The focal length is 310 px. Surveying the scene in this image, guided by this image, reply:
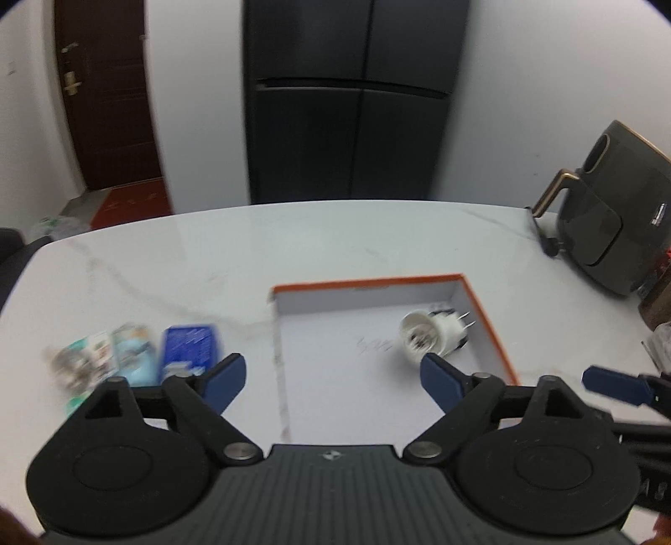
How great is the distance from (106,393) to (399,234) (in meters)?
0.462

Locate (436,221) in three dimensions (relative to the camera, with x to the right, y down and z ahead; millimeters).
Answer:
(180, -115, 527)

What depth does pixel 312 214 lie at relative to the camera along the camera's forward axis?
0.508 m

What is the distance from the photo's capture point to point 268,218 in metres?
0.491

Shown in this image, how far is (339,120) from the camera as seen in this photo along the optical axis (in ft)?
3.680

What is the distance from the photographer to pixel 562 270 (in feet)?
1.561

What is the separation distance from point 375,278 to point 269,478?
0.303 meters

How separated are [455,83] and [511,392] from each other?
1.418m

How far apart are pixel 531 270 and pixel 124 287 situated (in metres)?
0.641

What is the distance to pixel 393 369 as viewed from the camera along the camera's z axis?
0.322 metres

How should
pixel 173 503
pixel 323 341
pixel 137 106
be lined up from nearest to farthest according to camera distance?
pixel 173 503, pixel 323 341, pixel 137 106

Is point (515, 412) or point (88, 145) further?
point (88, 145)

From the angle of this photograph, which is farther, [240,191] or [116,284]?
[240,191]

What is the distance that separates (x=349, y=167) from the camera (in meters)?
1.289

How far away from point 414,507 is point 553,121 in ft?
3.516

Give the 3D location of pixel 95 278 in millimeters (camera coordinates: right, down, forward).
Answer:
(-364, -13, 375)

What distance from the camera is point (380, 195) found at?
1.430m

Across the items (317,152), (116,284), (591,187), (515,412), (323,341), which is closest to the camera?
(515,412)

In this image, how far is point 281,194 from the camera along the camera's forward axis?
1335mm

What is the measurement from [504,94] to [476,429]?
1.223 meters

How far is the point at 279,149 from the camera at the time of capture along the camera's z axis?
1168 millimetres

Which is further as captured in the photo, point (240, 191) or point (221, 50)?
point (240, 191)

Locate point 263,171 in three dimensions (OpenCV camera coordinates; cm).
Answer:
(-29.8, -48.5, 123.0)
